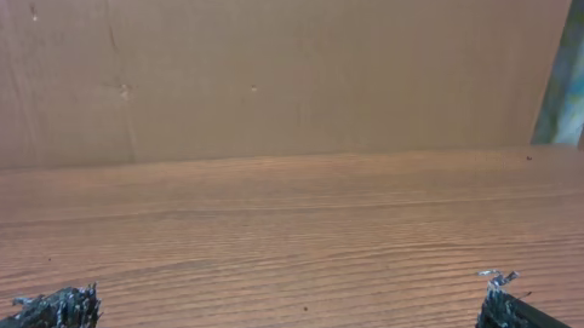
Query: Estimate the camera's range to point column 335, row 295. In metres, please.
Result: Point column 335, row 295 sits about 0.351 m away.
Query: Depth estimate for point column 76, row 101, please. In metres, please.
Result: The depth is 0.578 m.
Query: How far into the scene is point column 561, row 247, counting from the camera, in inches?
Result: 16.2 in.
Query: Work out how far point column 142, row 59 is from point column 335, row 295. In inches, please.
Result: They're about 16.8 in apart.
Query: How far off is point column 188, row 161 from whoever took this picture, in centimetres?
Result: Maybe 62.3 cm.
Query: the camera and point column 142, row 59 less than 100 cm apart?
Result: yes
